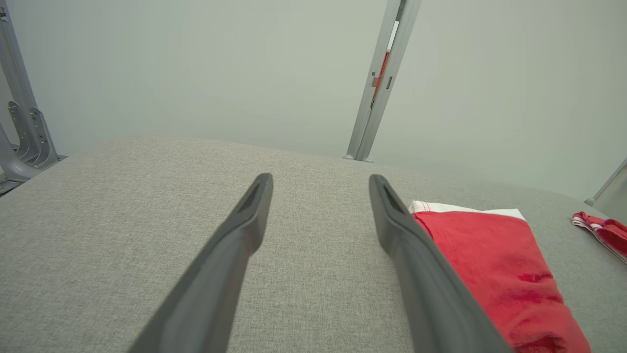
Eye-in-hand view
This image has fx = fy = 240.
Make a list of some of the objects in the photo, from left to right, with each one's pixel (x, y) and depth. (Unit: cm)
metal frame post: [407, 20], 60.2 cm
red folded cloth: [496, 253], 20.8 cm

